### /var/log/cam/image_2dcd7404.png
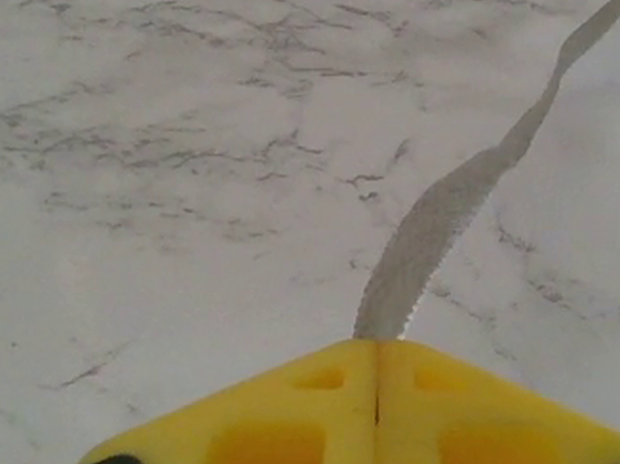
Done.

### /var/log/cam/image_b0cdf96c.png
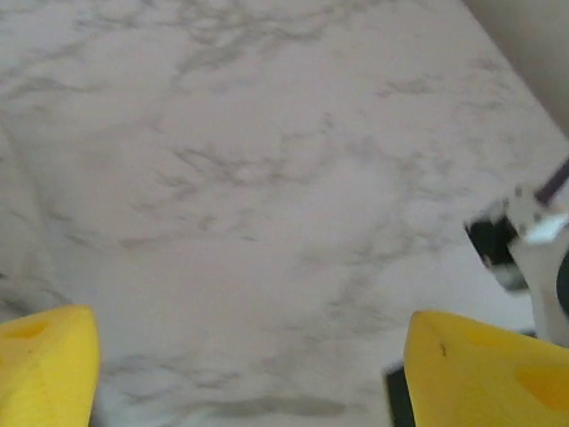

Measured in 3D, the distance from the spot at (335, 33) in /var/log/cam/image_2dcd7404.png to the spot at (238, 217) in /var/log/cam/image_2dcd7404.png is 8 cm.
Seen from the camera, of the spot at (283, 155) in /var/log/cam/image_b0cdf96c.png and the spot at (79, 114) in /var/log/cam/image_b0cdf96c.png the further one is the spot at (283, 155) in /var/log/cam/image_b0cdf96c.png.
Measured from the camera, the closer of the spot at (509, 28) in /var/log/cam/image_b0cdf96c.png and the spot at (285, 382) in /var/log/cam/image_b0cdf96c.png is the spot at (285, 382) in /var/log/cam/image_b0cdf96c.png.
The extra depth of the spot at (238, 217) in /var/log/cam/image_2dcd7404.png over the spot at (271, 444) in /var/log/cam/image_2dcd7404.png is 17 cm.
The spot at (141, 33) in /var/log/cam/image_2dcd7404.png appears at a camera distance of 26 cm.
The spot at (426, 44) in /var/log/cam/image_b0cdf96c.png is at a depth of 54 cm.
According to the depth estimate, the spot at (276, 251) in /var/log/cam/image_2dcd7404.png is 25 cm from the camera.
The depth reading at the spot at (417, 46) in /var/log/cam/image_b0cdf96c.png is 53 cm.
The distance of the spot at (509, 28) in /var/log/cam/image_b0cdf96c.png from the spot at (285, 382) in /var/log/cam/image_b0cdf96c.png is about 50 cm.
